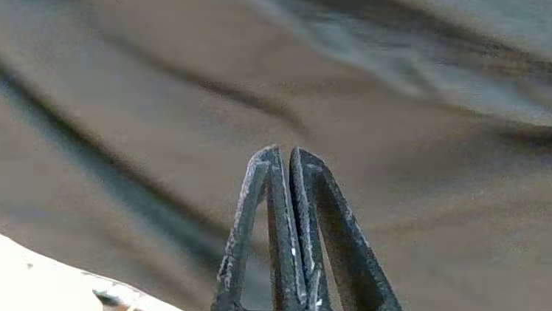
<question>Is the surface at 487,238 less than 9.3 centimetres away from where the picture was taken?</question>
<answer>No</answer>
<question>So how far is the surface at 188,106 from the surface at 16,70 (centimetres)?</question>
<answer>Somewhere around 6.7 centimetres.</answer>
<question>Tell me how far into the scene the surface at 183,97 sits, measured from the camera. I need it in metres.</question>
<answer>Roughly 0.171 metres.</answer>
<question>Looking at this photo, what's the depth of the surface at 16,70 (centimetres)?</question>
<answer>Its depth is about 17.4 centimetres.</answer>
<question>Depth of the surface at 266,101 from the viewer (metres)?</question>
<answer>About 0.168 metres from the camera.</answer>
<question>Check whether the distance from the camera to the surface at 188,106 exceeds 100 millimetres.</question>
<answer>Yes</answer>
